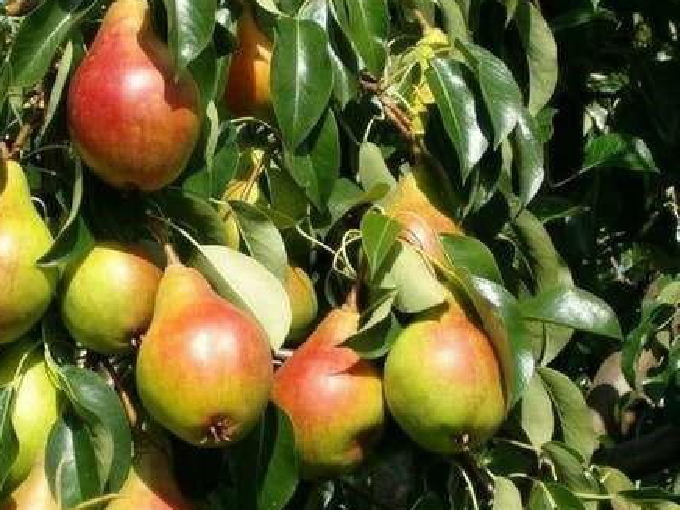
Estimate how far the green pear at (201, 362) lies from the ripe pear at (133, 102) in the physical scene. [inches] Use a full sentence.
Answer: distance from the ripe pear at (133, 102) to the green pear at (201, 362) is roughly 5 inches
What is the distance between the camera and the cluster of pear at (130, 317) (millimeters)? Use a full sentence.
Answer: The cluster of pear at (130, 317) has a depth from the camera of 1079 millimeters.
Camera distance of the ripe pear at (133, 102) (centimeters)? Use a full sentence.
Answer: The ripe pear at (133, 102) has a depth from the camera of 105 centimeters.
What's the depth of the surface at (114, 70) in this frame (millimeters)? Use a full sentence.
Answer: The surface at (114, 70) is at a depth of 1063 millimeters.
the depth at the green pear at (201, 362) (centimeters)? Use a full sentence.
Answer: Looking through the camera, the green pear at (201, 362) is about 103 centimeters away.
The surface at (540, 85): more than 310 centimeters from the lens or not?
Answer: no
